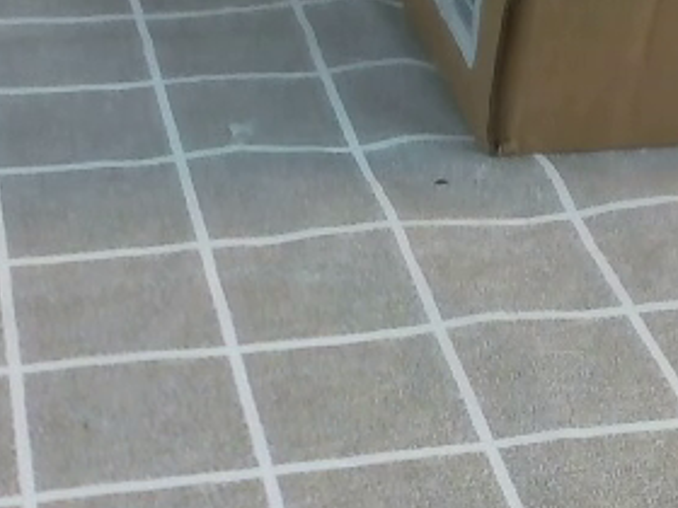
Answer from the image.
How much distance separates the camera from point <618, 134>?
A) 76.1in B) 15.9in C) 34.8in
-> B
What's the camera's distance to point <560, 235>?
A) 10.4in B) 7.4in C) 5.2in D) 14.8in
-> D
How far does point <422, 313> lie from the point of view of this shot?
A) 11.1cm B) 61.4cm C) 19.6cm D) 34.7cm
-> D
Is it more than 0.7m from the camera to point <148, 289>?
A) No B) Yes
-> A
